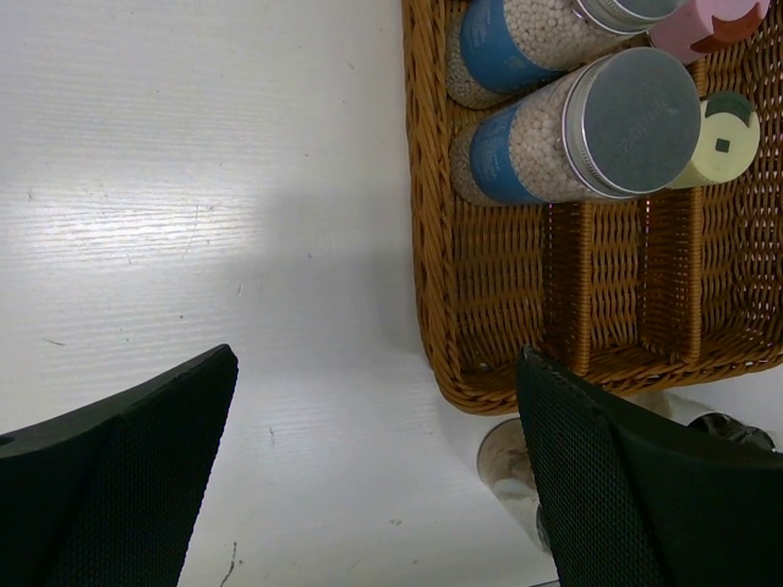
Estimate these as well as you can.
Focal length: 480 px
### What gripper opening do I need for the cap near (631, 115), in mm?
58 mm

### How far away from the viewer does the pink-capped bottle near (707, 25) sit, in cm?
24.1 cm

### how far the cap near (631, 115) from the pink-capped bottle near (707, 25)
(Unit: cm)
10.6 cm

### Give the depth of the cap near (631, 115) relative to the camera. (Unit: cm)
18.9 cm

